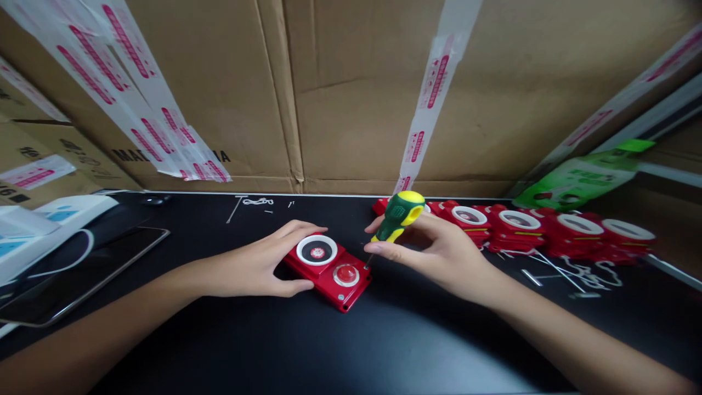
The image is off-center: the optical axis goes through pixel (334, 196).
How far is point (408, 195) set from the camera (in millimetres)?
145

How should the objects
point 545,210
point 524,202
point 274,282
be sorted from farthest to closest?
point 524,202, point 545,210, point 274,282

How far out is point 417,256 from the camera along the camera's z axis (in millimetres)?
161

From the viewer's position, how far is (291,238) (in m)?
0.231

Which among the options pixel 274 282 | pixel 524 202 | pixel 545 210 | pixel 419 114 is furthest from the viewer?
pixel 524 202

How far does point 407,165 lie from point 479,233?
22.1 cm

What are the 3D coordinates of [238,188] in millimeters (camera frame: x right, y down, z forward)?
(-241, -27, 429)

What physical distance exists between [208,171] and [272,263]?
1.102 feet

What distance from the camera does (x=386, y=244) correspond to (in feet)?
0.550

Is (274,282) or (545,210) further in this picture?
(545,210)

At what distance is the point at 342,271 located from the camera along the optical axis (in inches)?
8.22

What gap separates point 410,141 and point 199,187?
504mm

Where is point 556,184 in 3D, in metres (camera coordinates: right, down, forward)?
(0.475, -0.036, 0.366)

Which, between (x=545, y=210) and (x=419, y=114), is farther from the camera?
(x=545, y=210)

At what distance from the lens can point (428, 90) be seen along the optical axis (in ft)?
0.909

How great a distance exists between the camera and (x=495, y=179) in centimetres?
42.8

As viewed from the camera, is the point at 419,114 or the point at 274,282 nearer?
the point at 274,282

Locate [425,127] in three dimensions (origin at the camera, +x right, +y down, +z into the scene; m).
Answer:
(0.174, -0.176, 0.328)

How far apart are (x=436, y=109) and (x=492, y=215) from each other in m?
0.274

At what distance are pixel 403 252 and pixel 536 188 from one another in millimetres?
468

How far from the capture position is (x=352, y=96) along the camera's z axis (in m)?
0.287

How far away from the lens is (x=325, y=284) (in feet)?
0.694

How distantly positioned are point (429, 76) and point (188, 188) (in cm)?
57.2
